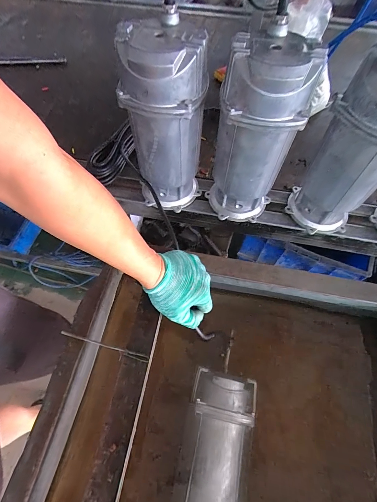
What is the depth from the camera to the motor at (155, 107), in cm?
46.0
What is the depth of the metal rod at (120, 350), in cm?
42.5
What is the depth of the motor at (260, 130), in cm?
45.2
